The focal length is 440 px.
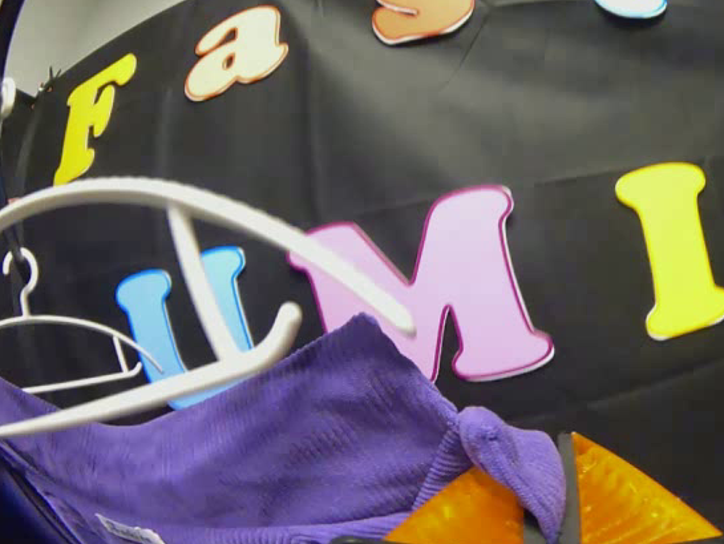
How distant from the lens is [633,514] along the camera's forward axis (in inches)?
2.91

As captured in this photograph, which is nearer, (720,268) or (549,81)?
(720,268)

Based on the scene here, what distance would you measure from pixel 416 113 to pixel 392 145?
7.0 centimetres

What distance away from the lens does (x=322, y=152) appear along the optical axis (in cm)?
66.6

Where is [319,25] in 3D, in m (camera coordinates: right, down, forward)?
(-0.135, -0.513, 0.702)

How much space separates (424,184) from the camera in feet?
2.03

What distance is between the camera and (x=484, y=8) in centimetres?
61.4

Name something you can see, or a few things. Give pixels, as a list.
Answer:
- white hanger [133, 283]
- bare hanger [47, 350]

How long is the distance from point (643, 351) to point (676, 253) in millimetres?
183

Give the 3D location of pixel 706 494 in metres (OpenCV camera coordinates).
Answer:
(0.522, 0.473, 0.463)

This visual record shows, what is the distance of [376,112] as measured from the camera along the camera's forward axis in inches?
25.45

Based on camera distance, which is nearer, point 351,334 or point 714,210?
point 351,334

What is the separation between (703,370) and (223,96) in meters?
1.01

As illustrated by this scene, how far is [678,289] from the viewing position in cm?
50.3

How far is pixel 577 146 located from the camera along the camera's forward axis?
0.56 metres

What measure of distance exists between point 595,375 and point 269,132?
68.8 centimetres

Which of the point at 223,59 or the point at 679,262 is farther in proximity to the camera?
the point at 223,59

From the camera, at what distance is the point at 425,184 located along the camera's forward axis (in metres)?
0.62
